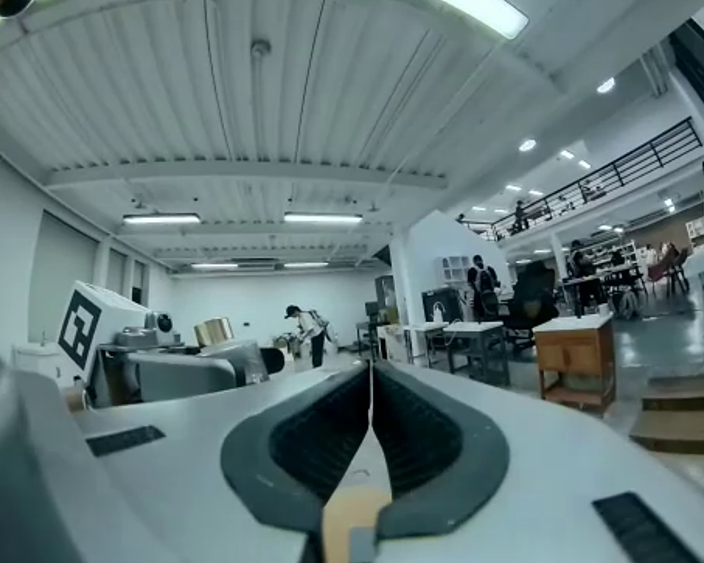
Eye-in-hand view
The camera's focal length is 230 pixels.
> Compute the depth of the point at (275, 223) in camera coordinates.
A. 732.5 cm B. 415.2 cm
B.
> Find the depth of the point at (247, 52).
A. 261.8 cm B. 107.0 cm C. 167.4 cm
B.
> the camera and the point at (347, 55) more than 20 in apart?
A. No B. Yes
B.
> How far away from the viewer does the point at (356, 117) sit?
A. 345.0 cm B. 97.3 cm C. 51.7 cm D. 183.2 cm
D.
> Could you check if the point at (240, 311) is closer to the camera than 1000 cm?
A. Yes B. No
A.
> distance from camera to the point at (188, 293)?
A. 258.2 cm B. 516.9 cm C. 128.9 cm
B.
